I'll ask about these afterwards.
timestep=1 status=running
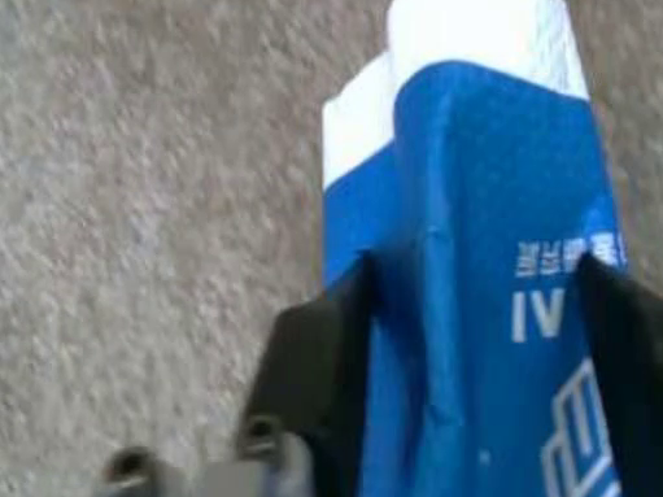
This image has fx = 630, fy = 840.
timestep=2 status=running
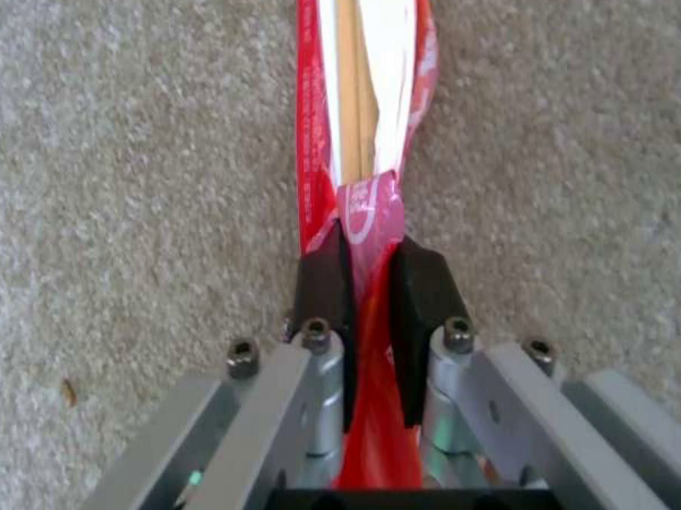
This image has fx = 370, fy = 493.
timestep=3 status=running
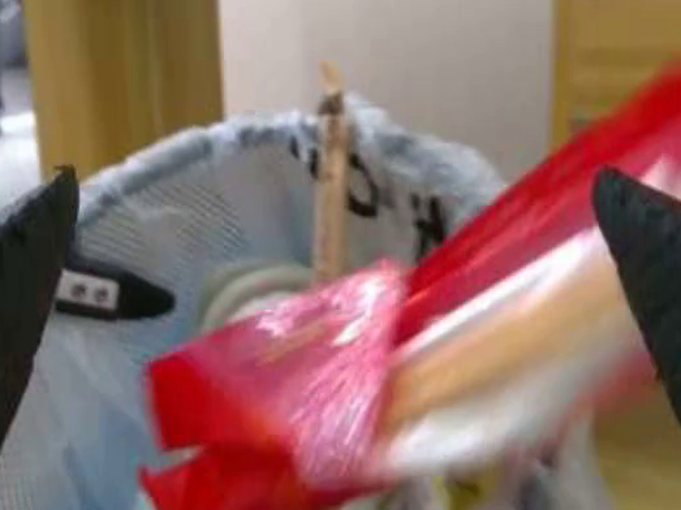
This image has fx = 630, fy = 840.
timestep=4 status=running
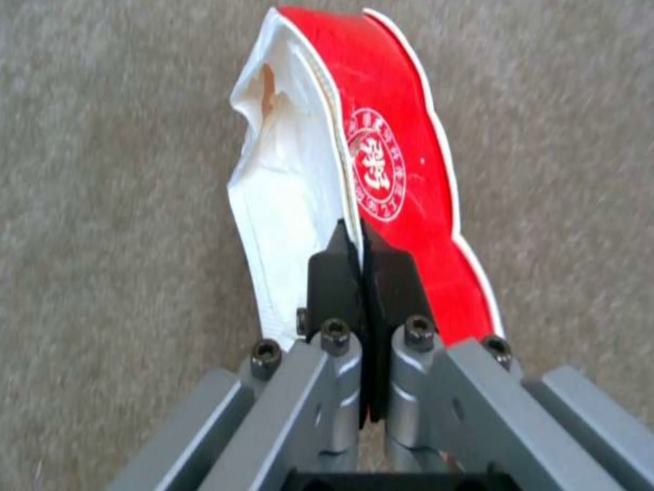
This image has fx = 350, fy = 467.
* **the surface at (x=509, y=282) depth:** 7.7 inches
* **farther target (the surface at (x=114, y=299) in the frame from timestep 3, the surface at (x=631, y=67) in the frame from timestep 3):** the surface at (x=631, y=67) in the frame from timestep 3
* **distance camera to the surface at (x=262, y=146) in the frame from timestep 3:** 10.6 inches
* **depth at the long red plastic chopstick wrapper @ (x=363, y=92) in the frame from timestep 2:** 5.0 inches
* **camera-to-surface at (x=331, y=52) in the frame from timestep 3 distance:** 50.8 inches
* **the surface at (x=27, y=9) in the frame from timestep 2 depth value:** 6.3 inches
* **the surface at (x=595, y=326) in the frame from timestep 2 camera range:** 5.4 inches
